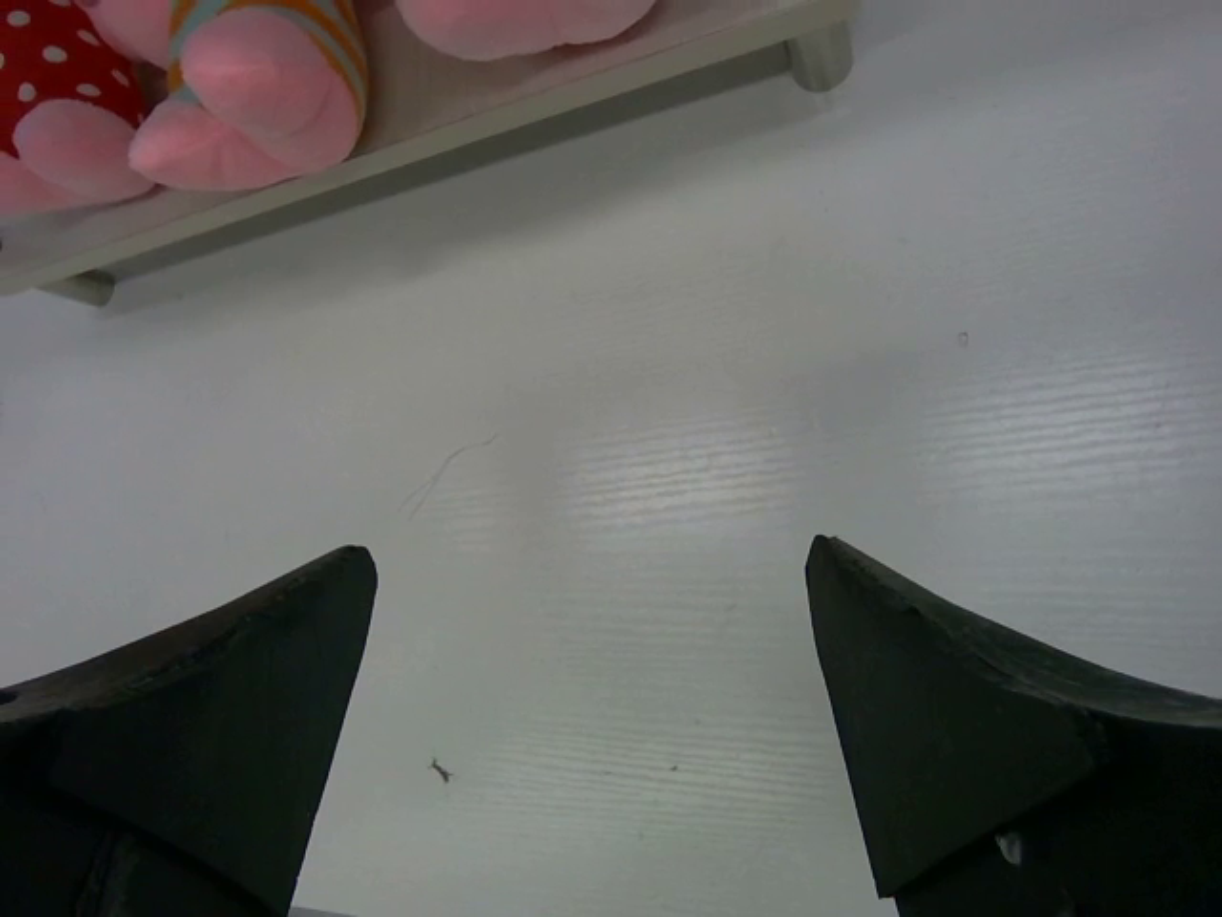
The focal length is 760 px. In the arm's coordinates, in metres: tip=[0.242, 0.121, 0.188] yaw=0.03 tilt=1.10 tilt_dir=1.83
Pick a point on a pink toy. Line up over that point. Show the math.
Pink toy: at (478, 29)
Where the gripper would land: (774, 580)
Error right in the picture: about -0.060 m
Error up in the picture: about 0.174 m
Picture right, in the arm's axes = (cos(yaw), sin(yaw)) = (cos(0.03), sin(0.03)) = (1.000, 0.030)
Picture up, in the arm's axes = (-sin(yaw), cos(yaw)) = (-0.030, 1.000)
Move = error right * picture right + error up * picture up = -0.060 * (1.000, 0.030) + 0.174 * (-0.030, 1.000) = (-0.065, 0.172) m
New position = tip + move = (0.242, 0.121) + (-0.065, 0.172) = (0.177, 0.293) m
Length of the move = sqrt((-0.065)^2 + 0.172^2) = 0.184 m
Lined up before the move (within 0.02 m)? 0.184 >= 0.02, so no
